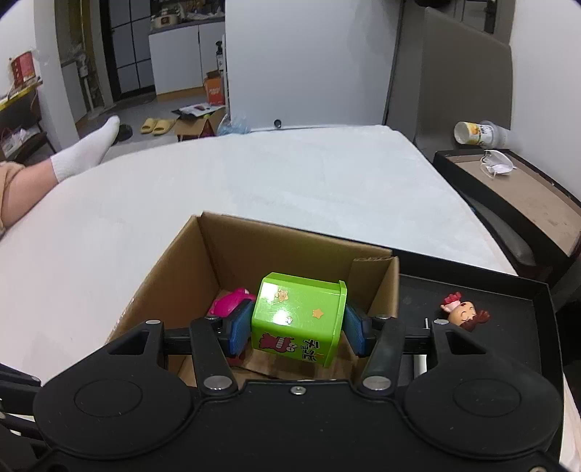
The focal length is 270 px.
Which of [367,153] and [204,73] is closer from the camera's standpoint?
[367,153]

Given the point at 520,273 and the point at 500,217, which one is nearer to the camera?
the point at 520,273

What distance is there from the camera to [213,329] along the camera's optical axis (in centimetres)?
9.1

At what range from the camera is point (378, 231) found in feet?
1.120

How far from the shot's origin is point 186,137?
4.430 ft

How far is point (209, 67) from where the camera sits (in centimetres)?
205.1

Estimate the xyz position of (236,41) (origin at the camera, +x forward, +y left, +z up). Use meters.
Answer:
(1.060, 0.313, 0.994)

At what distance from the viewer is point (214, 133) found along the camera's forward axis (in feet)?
4.409

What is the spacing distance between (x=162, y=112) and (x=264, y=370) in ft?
7.701

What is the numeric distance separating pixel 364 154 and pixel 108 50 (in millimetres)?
3330

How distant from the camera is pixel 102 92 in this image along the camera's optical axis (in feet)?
7.121

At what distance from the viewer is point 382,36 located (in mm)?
1118

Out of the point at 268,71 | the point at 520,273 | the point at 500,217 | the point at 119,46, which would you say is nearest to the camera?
the point at 520,273

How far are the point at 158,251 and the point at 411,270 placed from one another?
0.305m

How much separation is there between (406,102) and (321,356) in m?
1.473

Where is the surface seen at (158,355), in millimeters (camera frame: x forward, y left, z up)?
(72, 45, -36)

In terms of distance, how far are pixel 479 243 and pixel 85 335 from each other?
1.699ft

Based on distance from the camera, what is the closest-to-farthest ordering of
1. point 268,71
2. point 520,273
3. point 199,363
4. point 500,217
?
1. point 199,363
2. point 520,273
3. point 500,217
4. point 268,71

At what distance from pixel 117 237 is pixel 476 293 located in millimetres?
479

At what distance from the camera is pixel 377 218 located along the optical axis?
0.359 m

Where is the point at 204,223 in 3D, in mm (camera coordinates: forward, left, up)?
(205, 75, 14)

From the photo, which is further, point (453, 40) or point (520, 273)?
point (453, 40)

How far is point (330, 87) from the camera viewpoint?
1.333 metres
